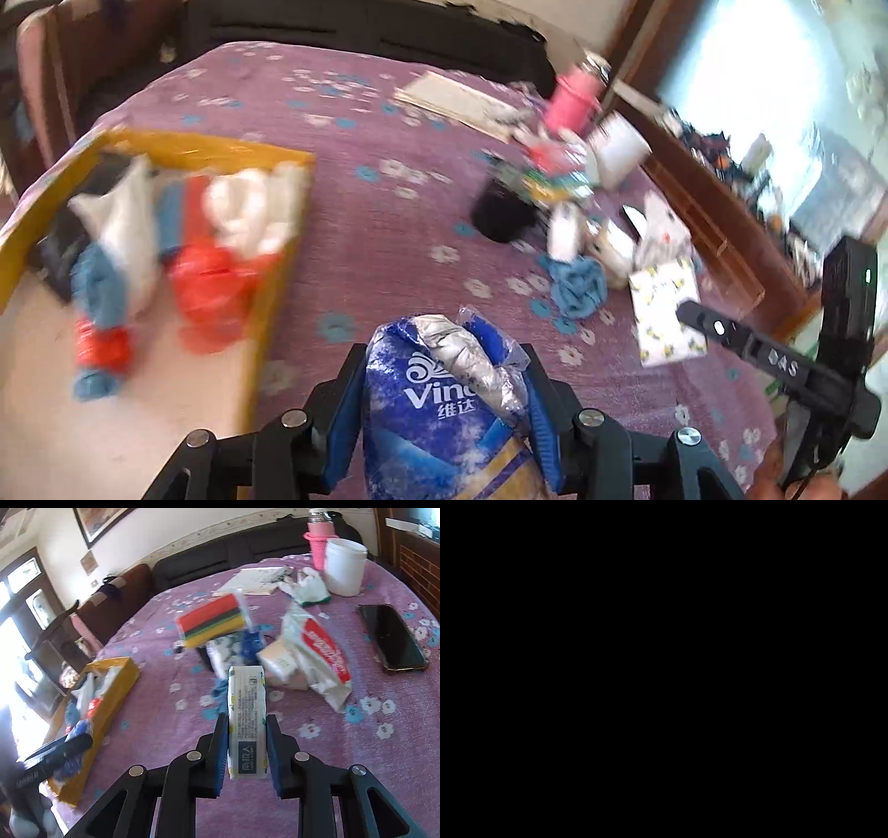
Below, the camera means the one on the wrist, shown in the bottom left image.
Operator: What width must the gripper clear to close on the white tissue pack at 247,722? Reply in plain English.
Robot: The white tissue pack at 247,722: about 2.1 centimetres.
Operator: Depth check: which is nearer the camera, the striped sponge pack at 214,624 or the pink bottle at 319,537? Reply in plain English.
Robot: The nearer one is the striped sponge pack.
Operator: distance camera the white tub at 346,567
Reply in plain English.
Robot: It's about 28.3 centimetres away.
